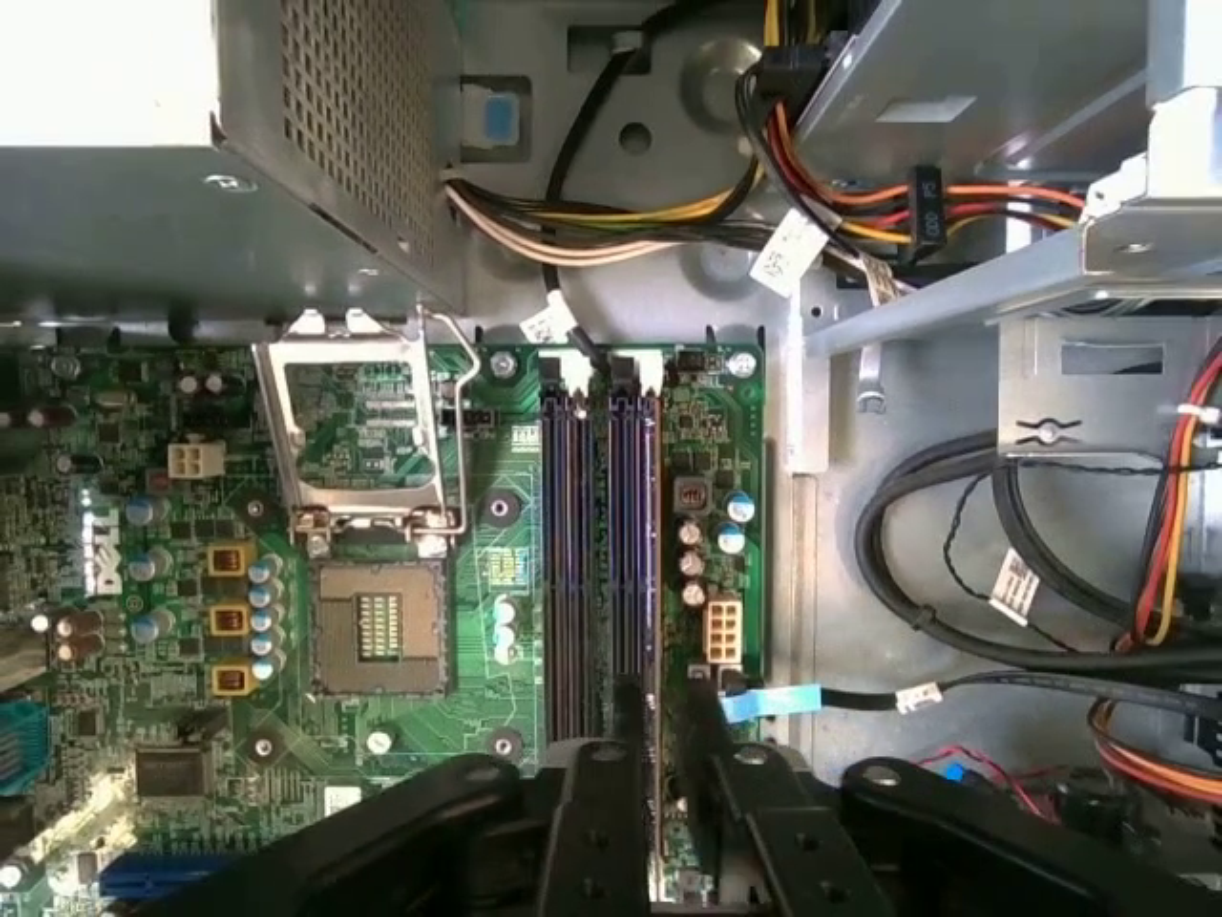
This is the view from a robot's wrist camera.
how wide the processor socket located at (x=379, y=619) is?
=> 4.0 cm
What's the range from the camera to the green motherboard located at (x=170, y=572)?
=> 23.2 cm
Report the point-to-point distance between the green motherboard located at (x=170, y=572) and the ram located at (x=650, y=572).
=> 14.9 cm
